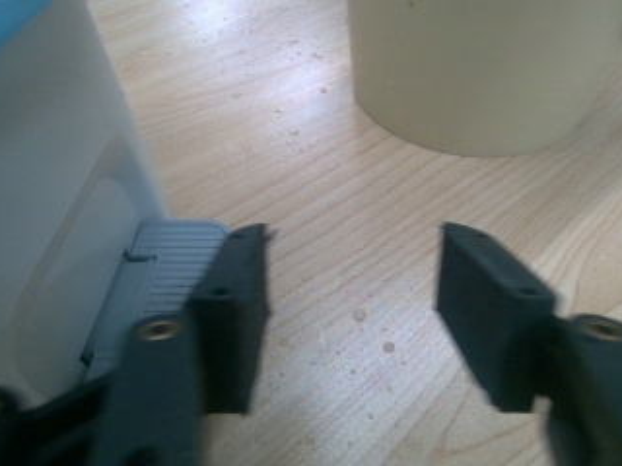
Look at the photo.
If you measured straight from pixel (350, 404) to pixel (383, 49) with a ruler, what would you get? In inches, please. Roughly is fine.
6 in
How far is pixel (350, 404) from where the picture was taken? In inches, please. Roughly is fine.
6 in
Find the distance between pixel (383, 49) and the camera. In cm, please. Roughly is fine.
20 cm
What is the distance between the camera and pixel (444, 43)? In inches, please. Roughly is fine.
7 in
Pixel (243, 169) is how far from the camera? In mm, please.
219 mm
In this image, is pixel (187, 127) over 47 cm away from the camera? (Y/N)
N
